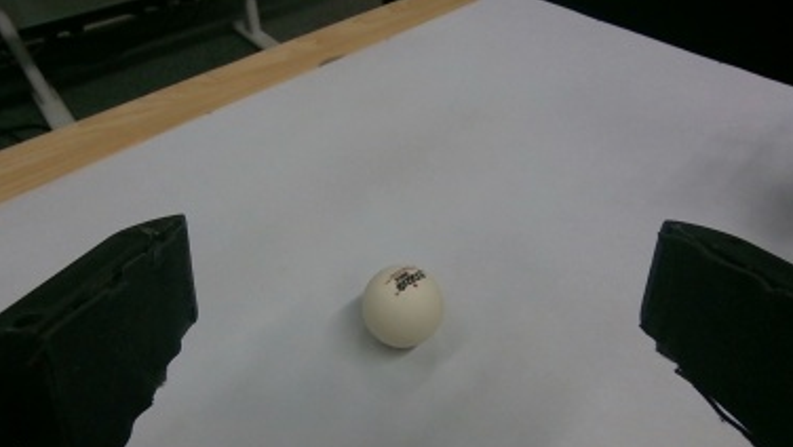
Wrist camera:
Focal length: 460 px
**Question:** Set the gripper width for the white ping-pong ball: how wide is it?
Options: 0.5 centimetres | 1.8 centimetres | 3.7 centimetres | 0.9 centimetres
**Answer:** 3.7 centimetres

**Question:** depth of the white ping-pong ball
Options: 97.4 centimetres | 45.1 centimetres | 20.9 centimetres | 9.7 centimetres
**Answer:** 20.9 centimetres

